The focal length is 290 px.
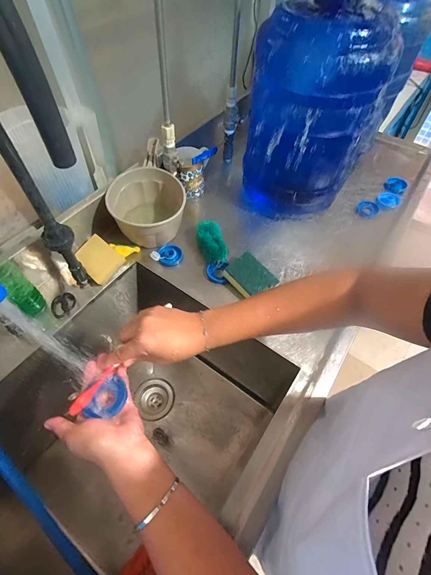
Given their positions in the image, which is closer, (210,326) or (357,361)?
(210,326)

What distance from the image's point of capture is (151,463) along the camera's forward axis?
332 mm

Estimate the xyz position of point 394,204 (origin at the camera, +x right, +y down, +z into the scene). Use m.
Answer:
(0.484, -0.224, 0.783)

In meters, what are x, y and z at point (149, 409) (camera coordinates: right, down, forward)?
(-0.191, 0.351, 0.839)

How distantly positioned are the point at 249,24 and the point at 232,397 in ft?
3.834

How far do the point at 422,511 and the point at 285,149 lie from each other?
585mm

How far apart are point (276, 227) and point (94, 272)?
17.54 inches

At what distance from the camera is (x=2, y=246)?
2.129 ft

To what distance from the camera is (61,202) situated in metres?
0.607

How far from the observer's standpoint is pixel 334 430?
0.321 m

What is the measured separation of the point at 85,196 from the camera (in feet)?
2.064

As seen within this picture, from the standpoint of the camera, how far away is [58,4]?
0.515 m

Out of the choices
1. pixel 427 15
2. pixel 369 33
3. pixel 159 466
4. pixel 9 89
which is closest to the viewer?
pixel 159 466

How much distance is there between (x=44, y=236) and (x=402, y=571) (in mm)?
589

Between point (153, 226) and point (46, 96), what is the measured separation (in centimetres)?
39.7

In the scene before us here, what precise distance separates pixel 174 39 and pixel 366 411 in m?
0.914

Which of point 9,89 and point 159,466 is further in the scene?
point 9,89

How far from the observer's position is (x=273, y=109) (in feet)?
1.815

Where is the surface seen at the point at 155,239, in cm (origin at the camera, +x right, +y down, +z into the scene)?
(-13.4, -10.7, 64.5)

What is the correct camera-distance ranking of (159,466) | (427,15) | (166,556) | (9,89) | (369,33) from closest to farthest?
1. (166,556)
2. (159,466)
3. (369,33)
4. (427,15)
5. (9,89)

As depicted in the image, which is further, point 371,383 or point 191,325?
point 191,325

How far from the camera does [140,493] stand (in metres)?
0.308

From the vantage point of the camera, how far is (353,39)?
0.457m
